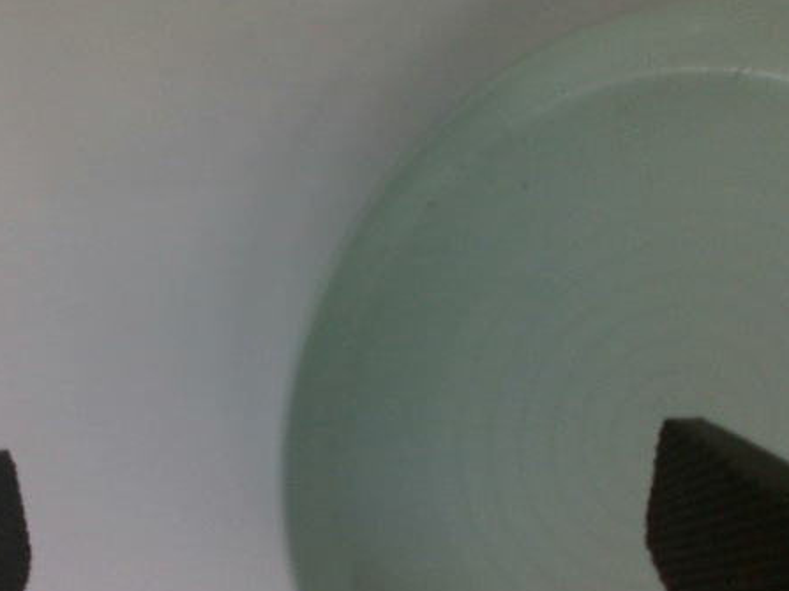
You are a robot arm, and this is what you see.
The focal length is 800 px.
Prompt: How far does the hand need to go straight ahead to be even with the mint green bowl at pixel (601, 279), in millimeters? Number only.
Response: 71

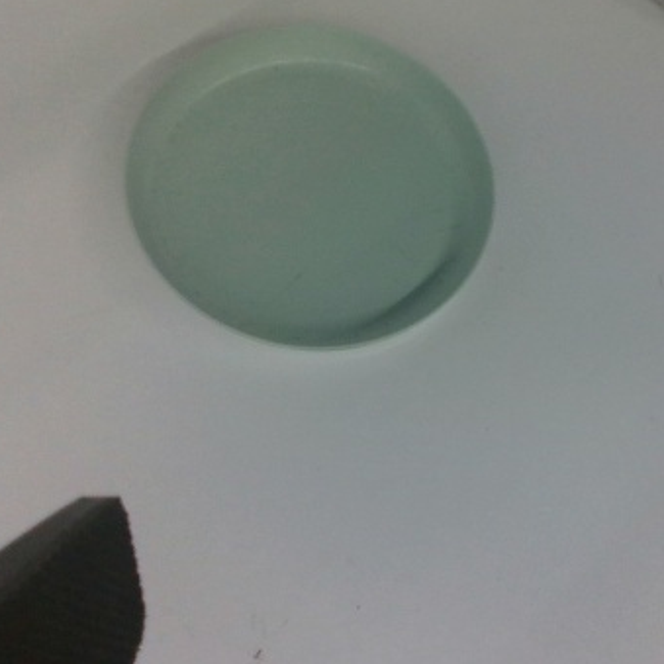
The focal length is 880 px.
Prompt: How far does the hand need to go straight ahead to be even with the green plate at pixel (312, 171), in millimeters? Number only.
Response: 377

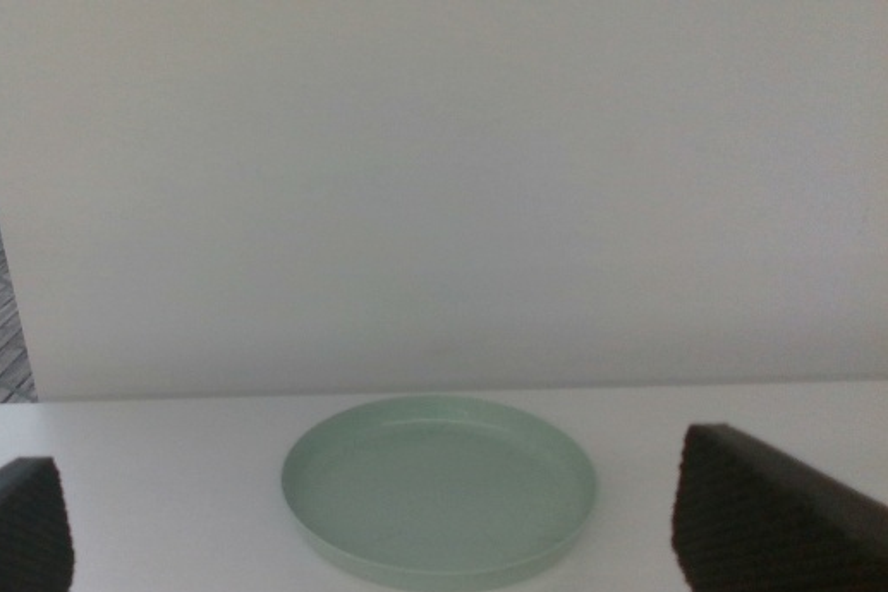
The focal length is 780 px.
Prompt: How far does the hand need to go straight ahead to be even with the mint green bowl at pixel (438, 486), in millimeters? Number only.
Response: 309

